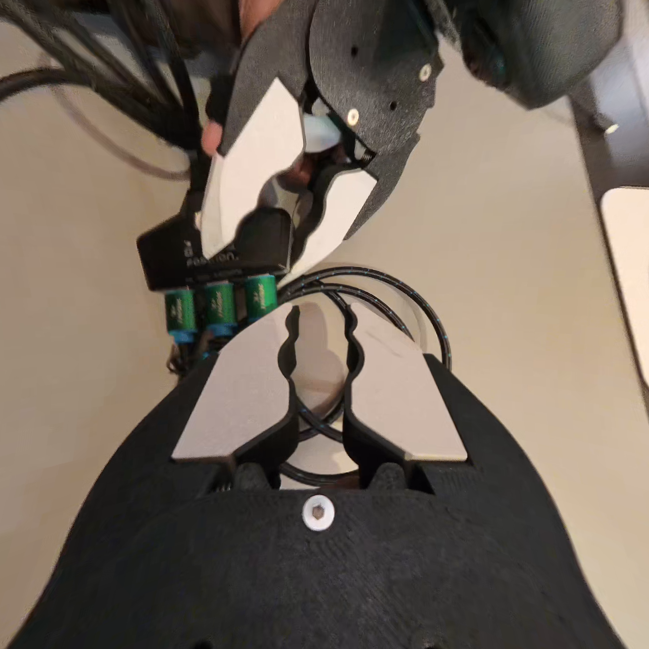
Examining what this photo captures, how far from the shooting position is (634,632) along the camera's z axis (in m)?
0.232

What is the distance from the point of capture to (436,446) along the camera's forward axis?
0.065m

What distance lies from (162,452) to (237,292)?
0.136 metres

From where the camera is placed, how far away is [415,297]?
21.8 centimetres

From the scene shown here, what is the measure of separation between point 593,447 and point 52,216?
467mm

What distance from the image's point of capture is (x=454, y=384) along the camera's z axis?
8.2 centimetres

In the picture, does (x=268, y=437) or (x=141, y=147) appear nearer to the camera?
(x=268, y=437)

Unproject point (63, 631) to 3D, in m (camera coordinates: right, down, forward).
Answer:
(-0.036, 0.043, 0.038)

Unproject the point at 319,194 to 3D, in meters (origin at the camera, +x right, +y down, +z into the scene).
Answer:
(-0.003, -0.077, 0.162)

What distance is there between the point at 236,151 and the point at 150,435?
0.405 feet

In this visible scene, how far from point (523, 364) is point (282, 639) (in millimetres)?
279

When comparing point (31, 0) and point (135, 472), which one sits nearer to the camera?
point (135, 472)

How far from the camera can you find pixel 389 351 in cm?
9.6

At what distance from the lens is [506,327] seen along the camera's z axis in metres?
0.247

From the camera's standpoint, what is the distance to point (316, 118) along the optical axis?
14.3 cm

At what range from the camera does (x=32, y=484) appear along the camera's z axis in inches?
6.14

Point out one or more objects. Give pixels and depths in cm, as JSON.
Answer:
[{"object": "box", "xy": [217, 260], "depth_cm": 16.2}, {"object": "table", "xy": [474, 281], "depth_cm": 24.6}, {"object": "plugs", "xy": [217, 305], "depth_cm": 16.3}]

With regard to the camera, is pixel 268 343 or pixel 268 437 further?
pixel 268 343
